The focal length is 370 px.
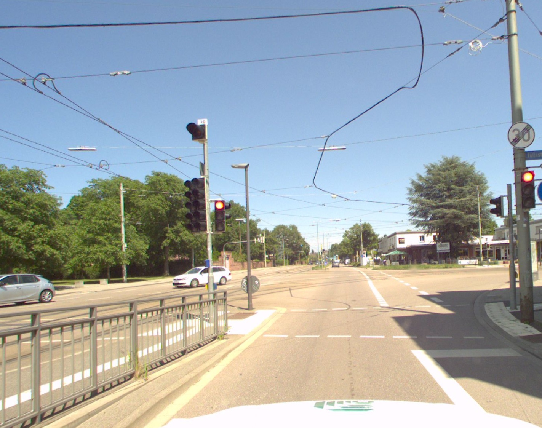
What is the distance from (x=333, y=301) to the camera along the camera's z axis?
44.5ft

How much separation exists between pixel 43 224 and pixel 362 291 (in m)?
25.9

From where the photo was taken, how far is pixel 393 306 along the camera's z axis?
1107 centimetres

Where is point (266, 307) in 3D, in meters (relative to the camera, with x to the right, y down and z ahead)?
(-0.07, 3.14, 12.48)

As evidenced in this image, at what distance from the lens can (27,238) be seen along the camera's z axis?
30403 millimetres

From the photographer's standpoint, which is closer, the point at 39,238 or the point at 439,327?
the point at 439,327

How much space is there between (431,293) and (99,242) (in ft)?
120

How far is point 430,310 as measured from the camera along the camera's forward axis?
32.5 feet

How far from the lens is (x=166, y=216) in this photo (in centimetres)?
5393

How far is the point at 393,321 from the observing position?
8.58 meters

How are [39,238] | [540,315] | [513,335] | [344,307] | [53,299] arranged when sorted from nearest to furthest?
[513,335] → [540,315] → [344,307] → [53,299] → [39,238]

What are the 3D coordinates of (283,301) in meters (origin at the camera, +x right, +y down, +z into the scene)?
(0.59, 3.39, 14.28)

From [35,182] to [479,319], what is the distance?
3355cm

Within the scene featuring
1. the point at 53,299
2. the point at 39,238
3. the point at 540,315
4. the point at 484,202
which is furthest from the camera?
the point at 484,202

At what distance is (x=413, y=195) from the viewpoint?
2477 inches

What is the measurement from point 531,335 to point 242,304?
9855mm

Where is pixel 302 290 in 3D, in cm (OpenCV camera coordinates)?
(180, 401, 1922)

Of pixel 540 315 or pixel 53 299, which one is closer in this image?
pixel 540 315

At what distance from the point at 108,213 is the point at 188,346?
39.4m

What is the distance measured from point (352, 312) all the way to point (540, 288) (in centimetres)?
897

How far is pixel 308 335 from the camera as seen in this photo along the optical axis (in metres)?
7.58

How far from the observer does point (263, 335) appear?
7739mm

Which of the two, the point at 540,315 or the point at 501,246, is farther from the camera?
the point at 501,246
